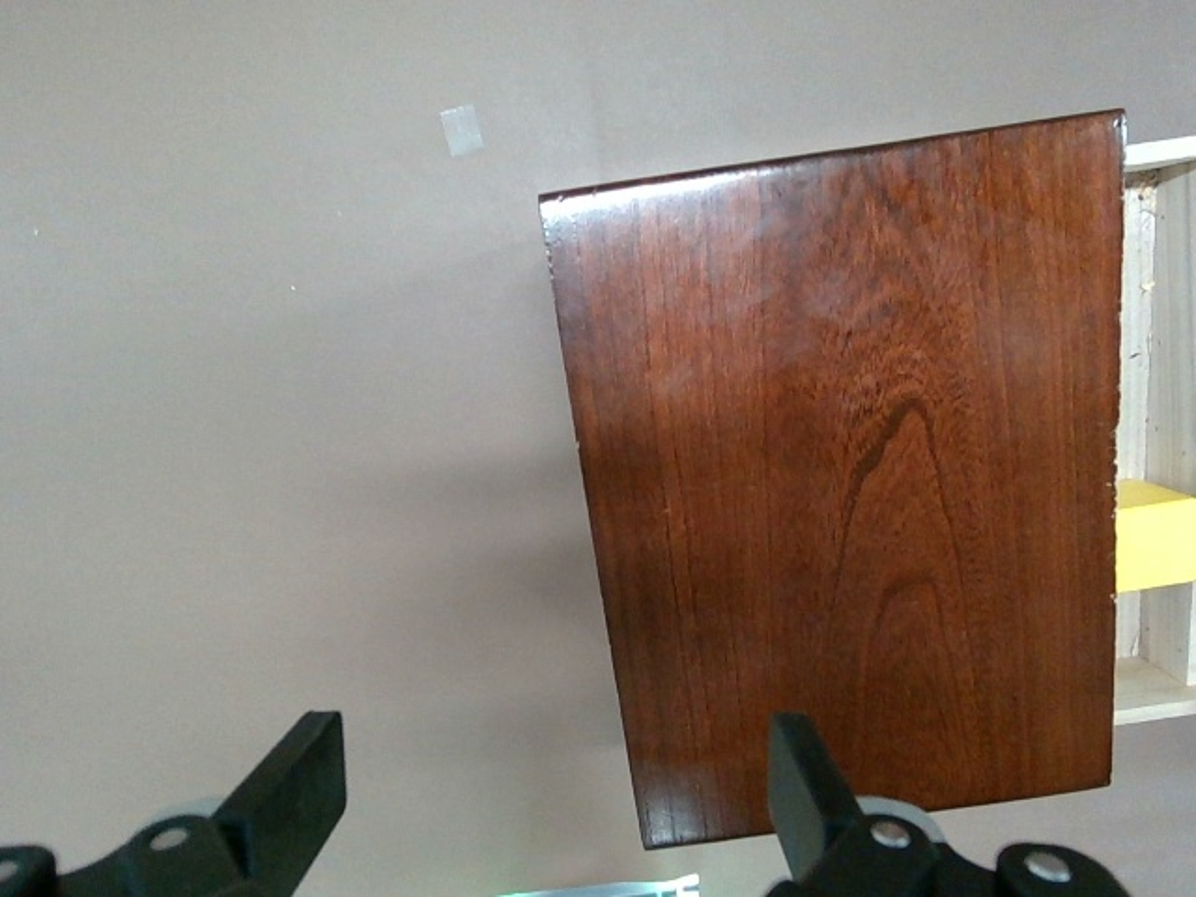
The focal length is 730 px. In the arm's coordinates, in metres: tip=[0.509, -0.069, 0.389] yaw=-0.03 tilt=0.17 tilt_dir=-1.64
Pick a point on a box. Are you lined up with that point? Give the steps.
Box: pixel (841, 449)
Going straight down, the gripper lands at: (583, 488)
Gap right in the image ≈ 0.122 m
Gap up in the image ≈ 0.016 m
Image right, in the arm's axes = (cos(yaw), sin(yaw)) = (cos(-0.03), sin(-0.03)) = (1.000, -0.030)
Image up, in the arm's axes = (-sin(yaw), cos(yaw)) = (0.030, 1.000)
Move = gap right × image right + gap up × image up = 0.122 × (1.000, -0.030) + 0.016 × (0.030, 1.000) = (0.122, 0.012) m
New position = tip + move = (0.509, -0.069) + (0.122, 0.012) = (0.631, -0.057) m
Length of the move = √(0.122² + 0.012²) = 0.123 m
Lined up (within 0.02 m)? 0.123 ≥ 0.02, so no
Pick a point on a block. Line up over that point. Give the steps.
Block: pixel (1152, 539)
Going straight down, the gripper lands at: (583, 488)
Gap right in the image ≈ 0.313 m
Gap up in the image ≈ -0.050 m
Image right, in the arm's axes = (cos(yaw), sin(yaw)) = (cos(-0.03), sin(-0.03)) = (1.000, -0.030)
Image up, in the arm's axes = (-sin(yaw), cos(yaw)) = (0.030, 1.000)
Move = gap right × image right + gap up × image up = 0.313 × (1.000, -0.030) + (-0.050) × (0.030, 1.000) = (0.311, -0.059) m
New position = tip + move = (0.509, -0.069) + (0.311, -0.059) = (0.820, -0.128) m
Length of the move = √(0.311² + (-0.059)²) = 0.317 m
Lined up already (within 0.02 m)? 0.317 ≥ 0.02, so no
